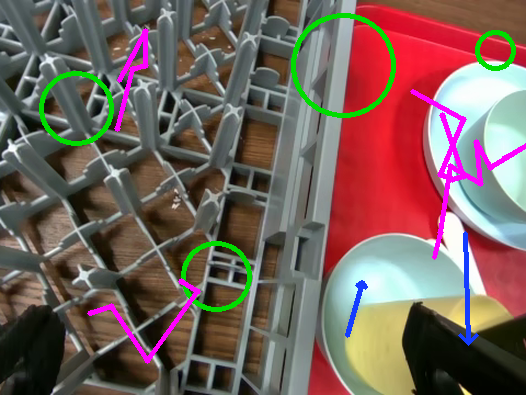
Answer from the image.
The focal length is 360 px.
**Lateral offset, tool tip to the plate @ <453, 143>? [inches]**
Right 8.0 inches.

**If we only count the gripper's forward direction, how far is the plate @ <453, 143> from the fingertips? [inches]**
9.7 inches.

